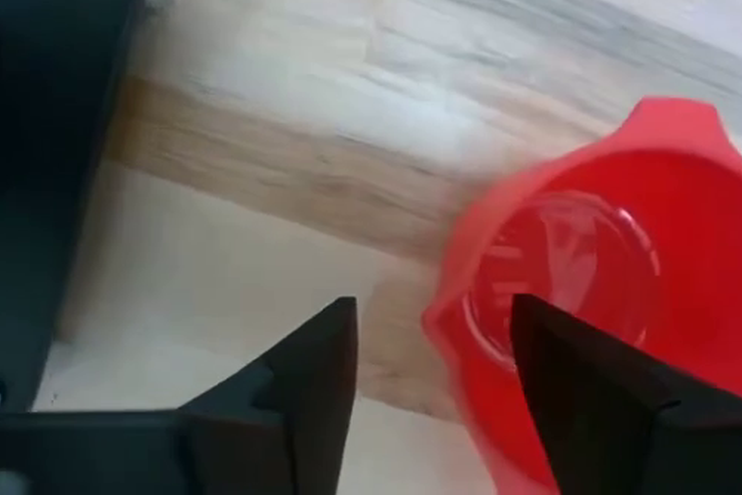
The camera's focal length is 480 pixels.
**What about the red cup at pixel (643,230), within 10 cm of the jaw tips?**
Yes

